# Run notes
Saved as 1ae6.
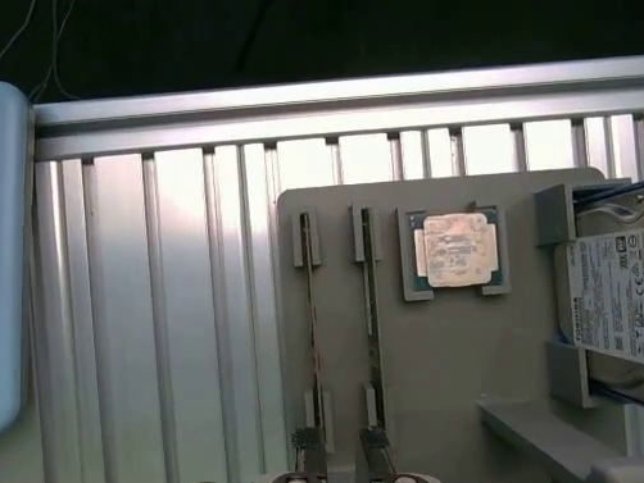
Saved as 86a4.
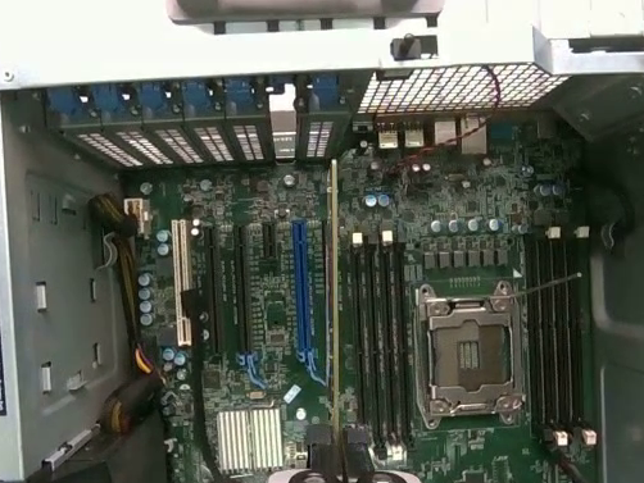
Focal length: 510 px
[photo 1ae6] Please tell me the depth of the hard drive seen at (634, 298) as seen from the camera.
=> I'd say 237 mm.
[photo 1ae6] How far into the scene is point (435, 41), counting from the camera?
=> I'd say 1191 mm.
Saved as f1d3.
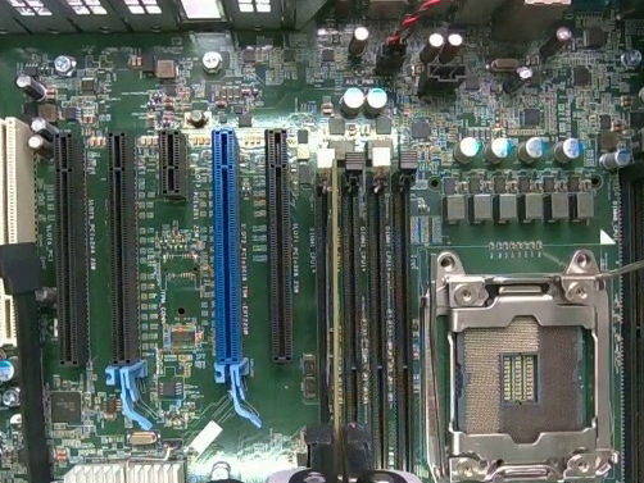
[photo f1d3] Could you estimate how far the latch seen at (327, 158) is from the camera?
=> Around 187 mm.
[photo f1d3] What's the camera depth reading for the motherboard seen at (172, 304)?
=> Roughly 200 mm from the viewpoint.
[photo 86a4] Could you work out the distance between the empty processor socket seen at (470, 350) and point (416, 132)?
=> The distance is about 158 mm.
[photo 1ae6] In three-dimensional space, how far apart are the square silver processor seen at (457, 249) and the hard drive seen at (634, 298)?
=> They're about 97 mm apart.
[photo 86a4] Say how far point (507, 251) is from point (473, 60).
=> I'd say 184 mm.
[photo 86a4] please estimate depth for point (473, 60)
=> Its depth is about 218 mm.
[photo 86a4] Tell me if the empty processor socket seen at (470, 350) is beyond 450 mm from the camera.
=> no
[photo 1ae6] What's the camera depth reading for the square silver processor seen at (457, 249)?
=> It's about 305 mm away.
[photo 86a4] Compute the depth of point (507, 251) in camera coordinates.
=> It's about 366 mm away.
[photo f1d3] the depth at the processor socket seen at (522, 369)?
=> Depth: 203 mm.
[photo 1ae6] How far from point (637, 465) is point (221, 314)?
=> Approximately 231 mm.
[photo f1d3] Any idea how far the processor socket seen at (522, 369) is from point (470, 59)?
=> ~128 mm
